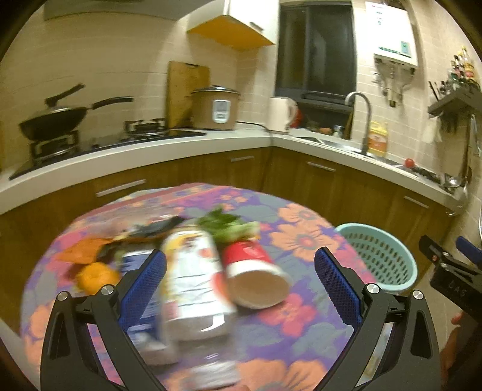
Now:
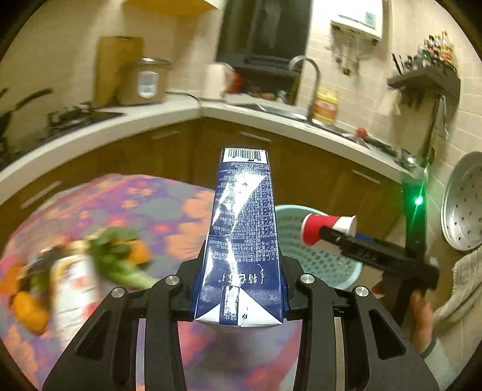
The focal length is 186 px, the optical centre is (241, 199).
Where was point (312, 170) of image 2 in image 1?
[370, 197]
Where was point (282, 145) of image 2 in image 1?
[344, 174]
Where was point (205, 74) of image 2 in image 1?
[268, 107]
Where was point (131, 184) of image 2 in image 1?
[222, 192]
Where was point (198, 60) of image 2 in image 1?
[259, 93]
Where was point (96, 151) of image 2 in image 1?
[181, 161]
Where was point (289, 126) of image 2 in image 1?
[349, 156]
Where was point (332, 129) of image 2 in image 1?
[384, 160]
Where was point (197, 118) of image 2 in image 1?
[268, 146]
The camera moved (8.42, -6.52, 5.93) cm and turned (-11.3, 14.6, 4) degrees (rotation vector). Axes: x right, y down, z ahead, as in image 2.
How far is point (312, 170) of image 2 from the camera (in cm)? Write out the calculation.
Same point in image 1: (370, 197)
Lens distortion: too large to triangulate
Depth ≈ 73.5 cm
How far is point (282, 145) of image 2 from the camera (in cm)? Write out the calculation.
Same point in image 1: (344, 174)
Lens distortion: too large to triangulate
Depth ≈ 73.8 cm
